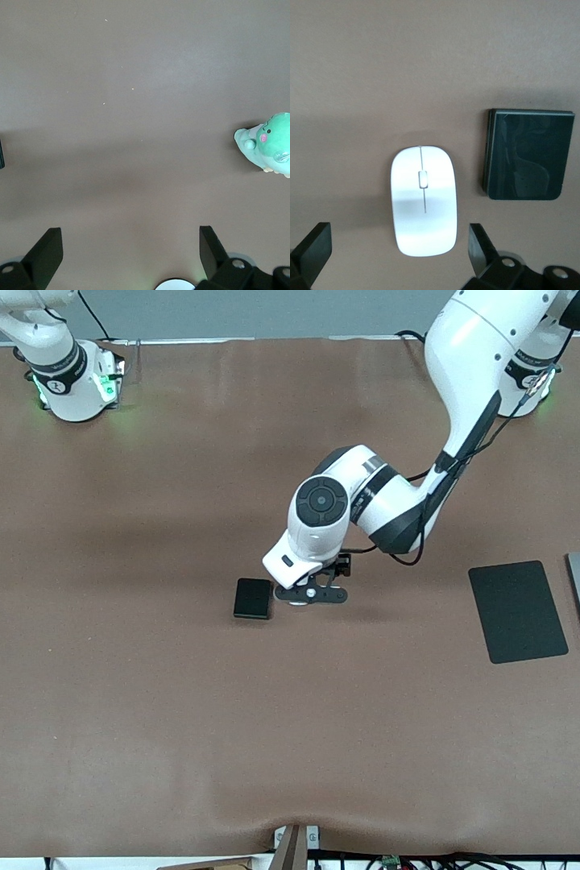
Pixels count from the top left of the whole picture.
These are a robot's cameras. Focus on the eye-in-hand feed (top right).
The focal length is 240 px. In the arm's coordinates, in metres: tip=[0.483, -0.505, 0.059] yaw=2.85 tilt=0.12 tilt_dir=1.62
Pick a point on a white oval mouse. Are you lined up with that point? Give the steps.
White oval mouse: pixel (422, 202)
Spot straight below the gripper: (400, 209)
Gap right in the picture: about 0.019 m
Gap up in the picture: about 0.007 m
Picture right, in the arm's axes = (cos(yaw), sin(yaw)) = (cos(2.85), sin(2.85)) = (-0.958, 0.287)
Picture up, in the arm's axes = (-sin(yaw), cos(yaw)) = (-0.287, -0.958)
Move = gap right * picture right + gap up * picture up = 0.019 * (-0.958, 0.287) + 0.007 * (-0.287, -0.958) = (-0.020, -0.001) m
New position = tip + move = (0.483, -0.505) + (-0.020, -0.001) = (0.463, -0.506) m
Distance to move = sqrt((-0.020)^2 + (-0.001)^2) = 0.02002 m
Lined up (within 0.02 m)? 0.02002 >= 0.02, so no
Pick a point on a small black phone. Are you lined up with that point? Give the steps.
Small black phone: pixel (527, 154)
Spot straight below the gripper: (400, 209)
Gap right in the picture: about 0.113 m
Gap up in the picture: about 0.044 m
Picture right, in the arm's axes = (cos(yaw), sin(yaw)) = (cos(2.85), sin(2.85)) = (-0.958, 0.287)
Picture up, in the arm's axes = (-sin(yaw), cos(yaw)) = (-0.287, -0.958)
Move = gap right * picture right + gap up * picture up = 0.113 * (-0.958, 0.287) + 0.044 * (-0.287, -0.958) = (-0.121, -0.010) m
New position = tip + move = (0.483, -0.505) + (-0.121, -0.010) = (0.362, -0.515) m
Distance to move = sqrt((-0.121)^2 + (-0.010)^2) = 0.121 m
Lined up (within 0.02 m)? 0.121 >= 0.02, so no
